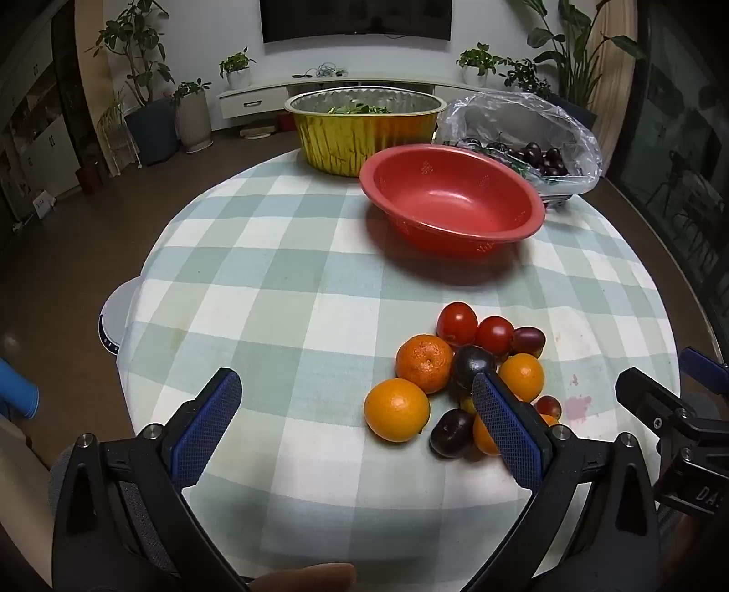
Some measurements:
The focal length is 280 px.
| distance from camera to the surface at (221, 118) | 1.726 m |
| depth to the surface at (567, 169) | 0.307 m |
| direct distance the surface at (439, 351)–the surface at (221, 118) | 2.379 m |
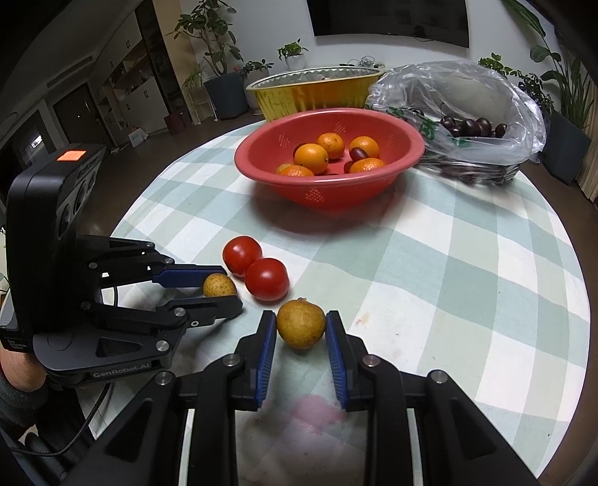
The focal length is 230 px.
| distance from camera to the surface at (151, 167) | 1.766 m |
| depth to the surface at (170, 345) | 0.103 m |
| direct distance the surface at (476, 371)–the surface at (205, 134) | 2.530 m |
